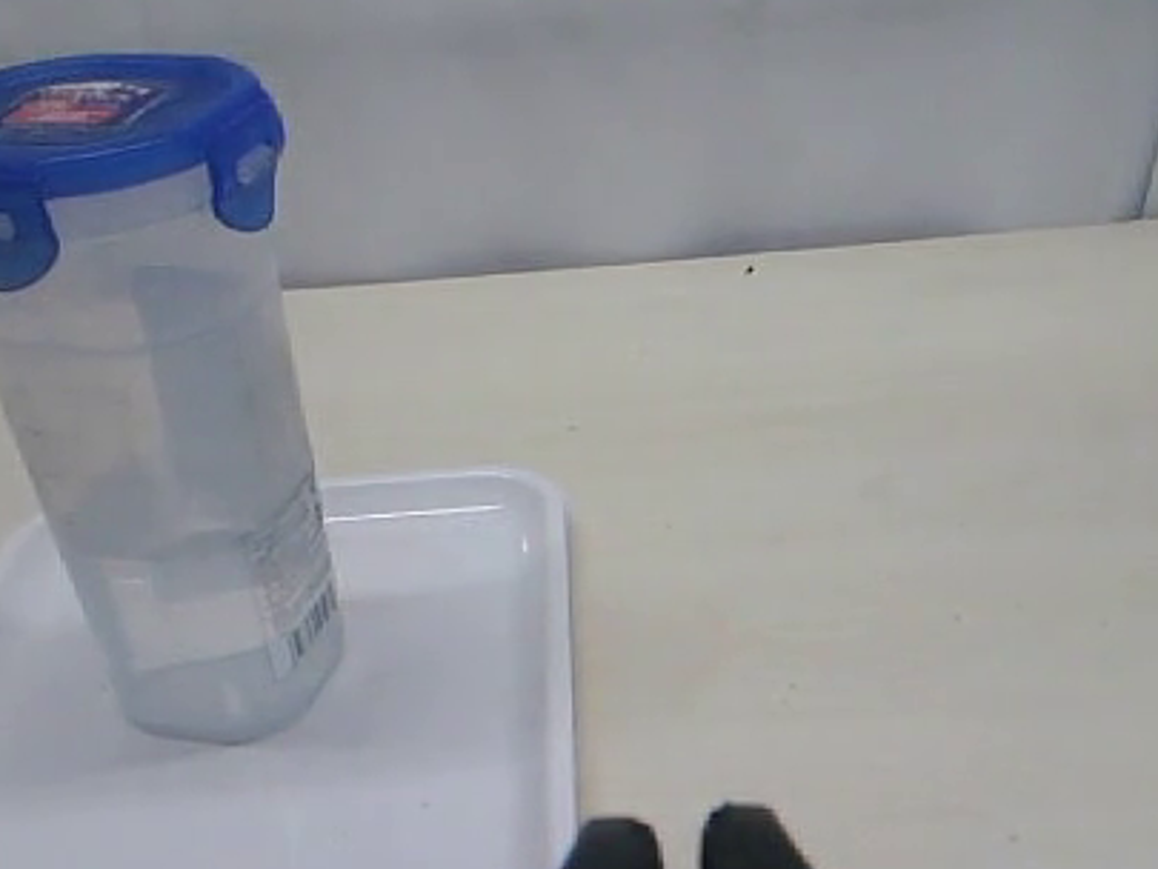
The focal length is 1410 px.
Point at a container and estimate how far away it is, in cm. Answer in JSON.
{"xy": [95, 192], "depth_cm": 30.6}
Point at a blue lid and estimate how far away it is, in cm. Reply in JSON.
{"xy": [27, 135], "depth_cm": 31.3}
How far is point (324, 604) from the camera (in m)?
0.427
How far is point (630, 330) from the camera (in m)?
0.647
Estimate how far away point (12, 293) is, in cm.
32.0
